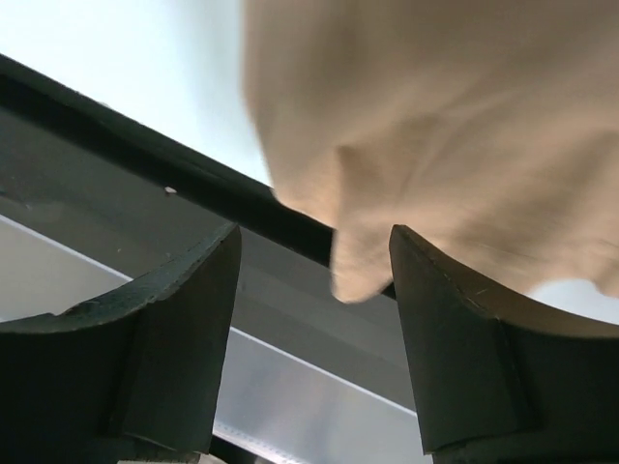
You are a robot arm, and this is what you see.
1. How far apart are the spot at (162, 137) and the shirt at (436, 117) in real space, point to point, in millimetres? No need to be exact. Digits only.
120
2. How far apart are the spot at (269, 156) and the spot at (185, 321) in real space, point to point, in millimetres? No need to be exact. Digits only.
93
3. How far apart are the spot at (251, 413) and the spot at (178, 344) in real space, point to point, in millimetres? No need to be exact. Digits only.
274
4. How far apart are the spot at (404, 194) and the spot at (247, 133) in real space, point to point, in millimetres? No need to be exact. Digits only.
71
5. Checking: how far is the shirt at (436, 117) from my camera right now, in millimetres? No need to be exact. Digits only.
132
6. How far into the scene is the spot at (162, 137), counting from the camera, in millimetres? No need to be exact. Digits only.
173
7. how far away is the spot at (185, 321) from the camera in this shot
Give it in millimetres. No need to be exact. Digits only.
86
8. How far away does the spot at (404, 194) sit from the point where this was shot, in millimetres? No need to be exact. Digits only.
158
